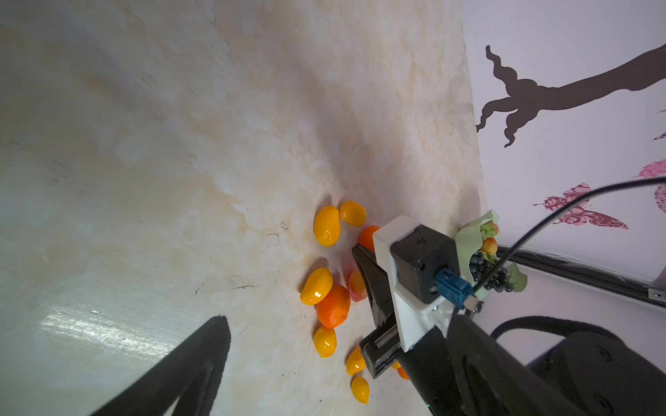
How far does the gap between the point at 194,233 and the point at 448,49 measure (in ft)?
1.481

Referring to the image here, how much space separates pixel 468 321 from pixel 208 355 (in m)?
0.095

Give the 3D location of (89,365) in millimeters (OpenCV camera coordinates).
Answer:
(-150, 95, 141)

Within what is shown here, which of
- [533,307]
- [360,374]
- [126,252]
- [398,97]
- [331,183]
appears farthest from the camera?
[533,307]

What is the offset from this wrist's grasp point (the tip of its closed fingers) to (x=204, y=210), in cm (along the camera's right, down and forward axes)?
(-9.7, -4.2, 7.7)

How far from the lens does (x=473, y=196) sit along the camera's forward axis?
1.998ft

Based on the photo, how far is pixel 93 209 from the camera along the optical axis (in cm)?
13.2

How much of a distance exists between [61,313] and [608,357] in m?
0.287

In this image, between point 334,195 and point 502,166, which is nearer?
point 334,195

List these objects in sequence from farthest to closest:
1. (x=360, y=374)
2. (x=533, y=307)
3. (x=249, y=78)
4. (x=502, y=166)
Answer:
(x=533, y=307) > (x=502, y=166) > (x=360, y=374) > (x=249, y=78)

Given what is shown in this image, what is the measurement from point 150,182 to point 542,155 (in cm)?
76.4

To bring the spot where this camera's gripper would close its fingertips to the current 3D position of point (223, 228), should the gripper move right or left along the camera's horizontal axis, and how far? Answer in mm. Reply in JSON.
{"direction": "left", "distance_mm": 88}

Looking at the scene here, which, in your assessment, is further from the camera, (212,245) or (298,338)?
(298,338)

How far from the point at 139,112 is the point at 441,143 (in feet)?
1.410

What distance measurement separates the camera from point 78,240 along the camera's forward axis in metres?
0.129

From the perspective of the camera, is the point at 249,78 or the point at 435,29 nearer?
the point at 249,78

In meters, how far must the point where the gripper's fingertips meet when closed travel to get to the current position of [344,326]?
0.241

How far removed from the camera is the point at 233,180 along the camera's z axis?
182 mm

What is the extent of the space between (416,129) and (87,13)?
351mm

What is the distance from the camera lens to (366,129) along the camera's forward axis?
28.2 centimetres

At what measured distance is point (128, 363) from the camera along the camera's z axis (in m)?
0.154

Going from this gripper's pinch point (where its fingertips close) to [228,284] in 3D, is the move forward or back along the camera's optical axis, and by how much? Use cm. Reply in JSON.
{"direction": "forward", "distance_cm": 9.8}

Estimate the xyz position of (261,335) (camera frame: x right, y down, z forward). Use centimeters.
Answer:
(-7.2, 12.3, 22.1)

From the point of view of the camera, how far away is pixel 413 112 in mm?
349

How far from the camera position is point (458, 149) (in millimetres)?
495

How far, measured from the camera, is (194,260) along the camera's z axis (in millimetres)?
172

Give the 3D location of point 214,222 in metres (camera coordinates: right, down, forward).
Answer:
(-0.094, 0.018, 0.177)
